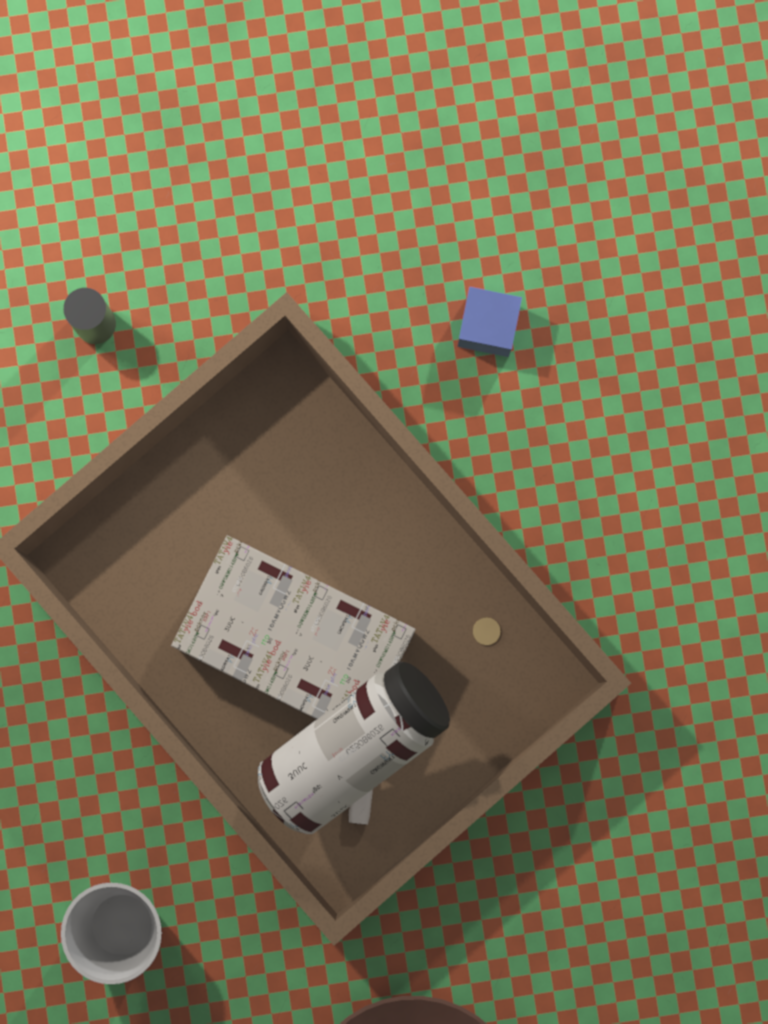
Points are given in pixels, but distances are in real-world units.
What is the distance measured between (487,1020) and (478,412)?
0.479 metres

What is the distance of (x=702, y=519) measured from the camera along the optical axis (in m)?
1.965

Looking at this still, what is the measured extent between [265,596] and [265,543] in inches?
3.07

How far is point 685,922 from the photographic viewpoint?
193.7 cm

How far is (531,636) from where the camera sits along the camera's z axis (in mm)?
1953

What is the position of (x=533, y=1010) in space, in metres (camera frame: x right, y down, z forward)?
(0.117, 0.390, 1.931)

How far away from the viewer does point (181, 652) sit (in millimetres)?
1952

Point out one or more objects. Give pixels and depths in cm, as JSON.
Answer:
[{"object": "cylinder", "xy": [89, 315], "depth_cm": 190.4}, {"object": "cup", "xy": [111, 933], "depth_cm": 193.2}]

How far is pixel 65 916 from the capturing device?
73.06 inches

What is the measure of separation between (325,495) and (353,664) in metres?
0.152

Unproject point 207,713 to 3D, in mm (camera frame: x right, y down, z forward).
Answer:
(-139, 159, 1948)

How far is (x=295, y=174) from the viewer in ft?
6.523

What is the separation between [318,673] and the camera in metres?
1.887

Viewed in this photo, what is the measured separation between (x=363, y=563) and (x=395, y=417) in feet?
0.433

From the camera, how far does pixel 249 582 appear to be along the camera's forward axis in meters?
1.893
